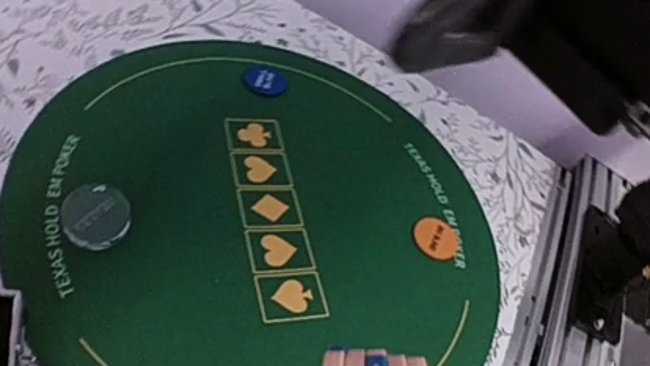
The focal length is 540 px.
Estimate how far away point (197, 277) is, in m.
0.407
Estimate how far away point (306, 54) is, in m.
0.656
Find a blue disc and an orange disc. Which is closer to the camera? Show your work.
Blue disc: pixel (264, 80), depth ~ 58.9 cm
Orange disc: pixel (435, 237), depth ~ 53.1 cm
Comparison: 53.1 < 58.9
Closer: orange disc
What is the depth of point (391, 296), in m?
0.466
